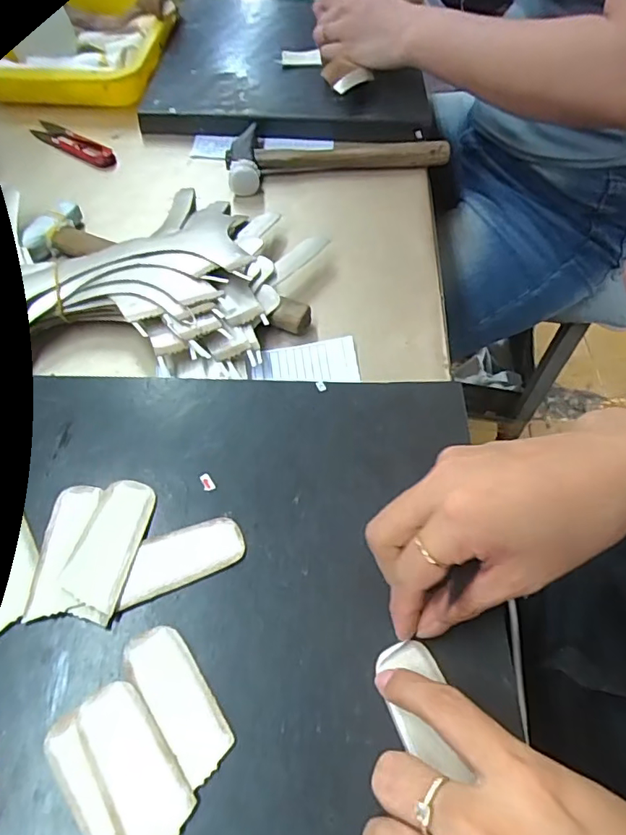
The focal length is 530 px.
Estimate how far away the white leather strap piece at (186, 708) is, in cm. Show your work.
Endpoints: (142, 635), (217, 769)
True span ≈ 7.2 cm
Span in pixels = √((217 − 142)² + (769 − 635)²) = 154 px
Distance from the camera = focal length × true span / span in pixels = 530 × 7.2 / 154 = 24.8 cm
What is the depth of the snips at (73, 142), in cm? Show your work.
Endpoints: (34, 128), (115, 166)
True span ≈ 9.1 cm
Span in pixels = √((115 − 34)² + (166 − 128)²) = 89 px
Distance from the camera = focal length × true span / span in pixels = 530 × 9.1 / 89 = 54.2 cm
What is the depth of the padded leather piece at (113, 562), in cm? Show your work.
Endpoints: (132, 481), (79, 617)
True span ≈ 7.9 cm
Span in pixels = √((132 − 79)² + (617 − 481)²) = 146 px
Distance from the camera = focal length × true span / span in pixels = 530 × 7.9 / 146 = 28.7 cm
